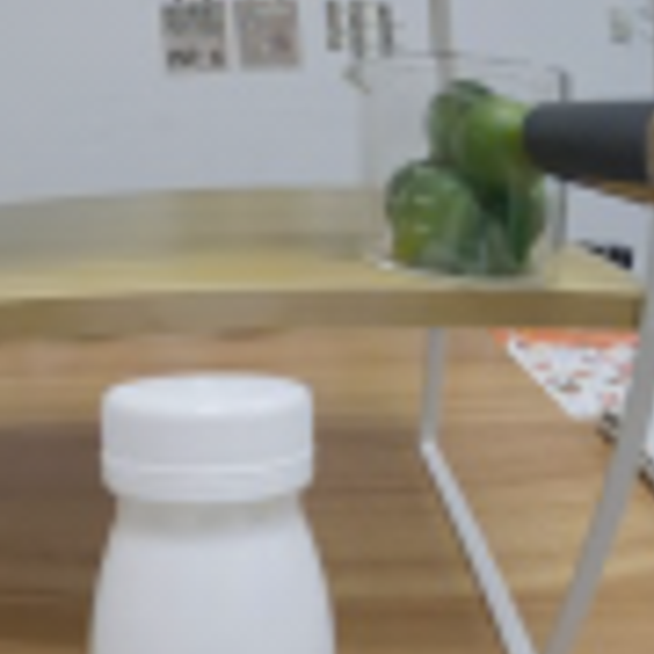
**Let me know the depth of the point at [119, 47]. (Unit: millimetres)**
1746

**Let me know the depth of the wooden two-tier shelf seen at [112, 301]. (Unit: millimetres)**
141

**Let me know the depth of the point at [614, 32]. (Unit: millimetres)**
1929

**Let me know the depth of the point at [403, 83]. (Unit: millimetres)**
145

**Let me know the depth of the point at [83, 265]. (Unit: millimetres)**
169

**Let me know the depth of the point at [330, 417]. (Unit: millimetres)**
433

